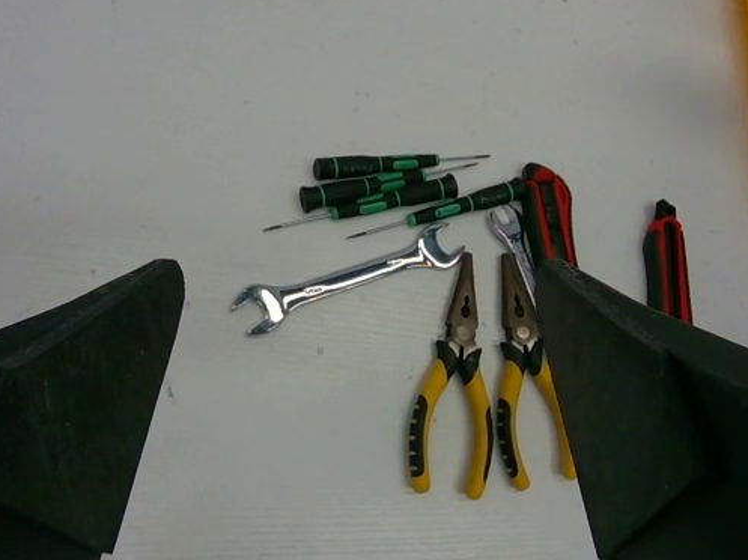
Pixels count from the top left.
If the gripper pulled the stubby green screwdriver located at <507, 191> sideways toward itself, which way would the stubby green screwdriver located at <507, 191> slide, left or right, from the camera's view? left
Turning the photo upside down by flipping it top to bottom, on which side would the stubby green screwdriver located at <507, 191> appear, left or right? right
